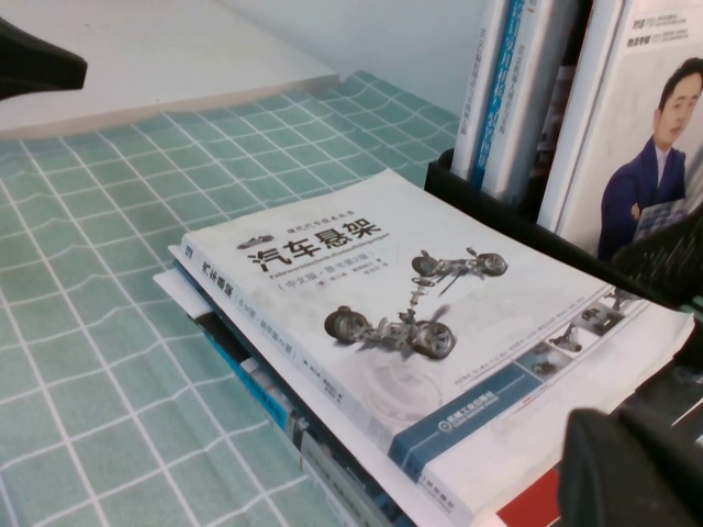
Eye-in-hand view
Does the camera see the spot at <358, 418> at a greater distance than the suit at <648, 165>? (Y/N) N
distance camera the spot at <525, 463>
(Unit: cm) roughly 31.7 cm
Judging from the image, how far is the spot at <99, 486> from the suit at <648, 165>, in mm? roughly 442 mm
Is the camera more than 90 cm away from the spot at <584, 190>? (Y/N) N
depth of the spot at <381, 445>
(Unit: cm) roughly 33.3 cm
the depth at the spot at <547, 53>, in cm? roughly 46.6 cm
